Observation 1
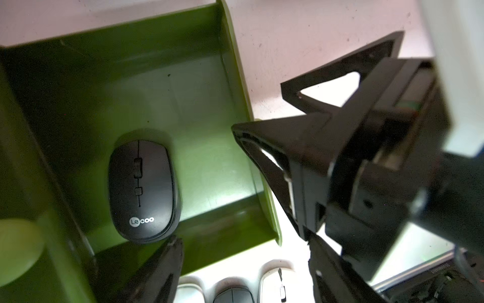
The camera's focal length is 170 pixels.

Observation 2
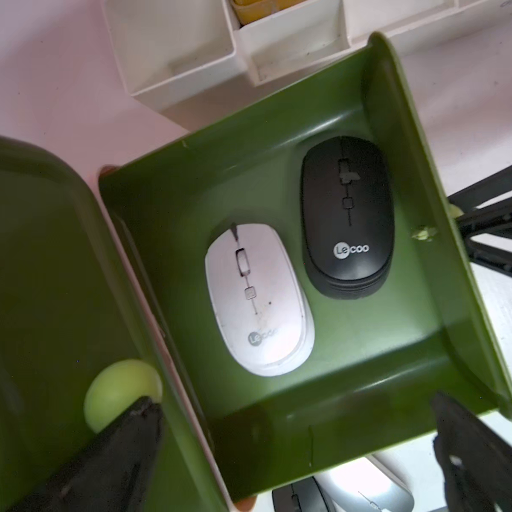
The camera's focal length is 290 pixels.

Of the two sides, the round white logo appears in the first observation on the left.
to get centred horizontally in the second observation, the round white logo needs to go left.
